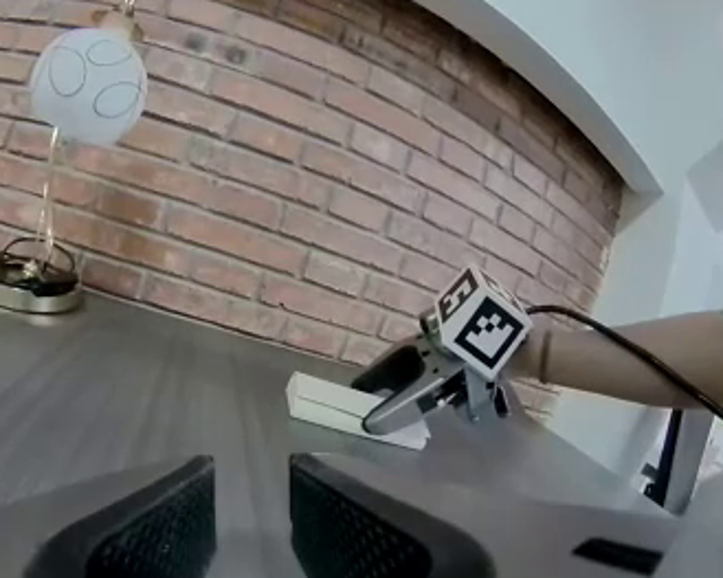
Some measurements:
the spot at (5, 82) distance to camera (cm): 28
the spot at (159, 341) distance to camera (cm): 36
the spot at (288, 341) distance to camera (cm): 56
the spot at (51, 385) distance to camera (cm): 18
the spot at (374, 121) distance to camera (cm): 56
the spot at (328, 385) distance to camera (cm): 35
